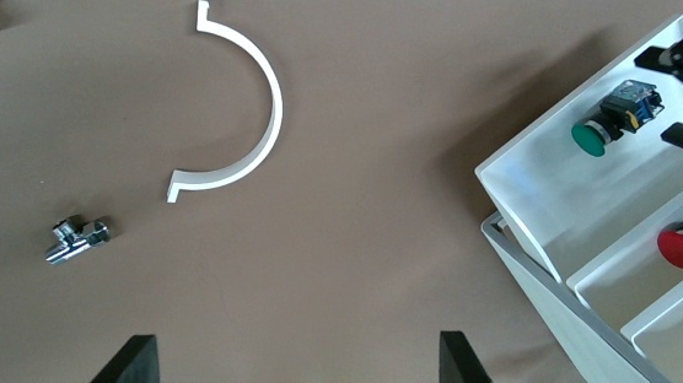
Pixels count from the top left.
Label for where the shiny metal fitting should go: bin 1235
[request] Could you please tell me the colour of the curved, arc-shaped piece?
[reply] White
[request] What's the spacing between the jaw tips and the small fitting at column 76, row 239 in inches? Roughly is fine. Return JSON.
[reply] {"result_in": 15}
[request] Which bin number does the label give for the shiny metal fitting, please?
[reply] Bin 1235
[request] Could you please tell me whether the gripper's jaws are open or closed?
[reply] Open
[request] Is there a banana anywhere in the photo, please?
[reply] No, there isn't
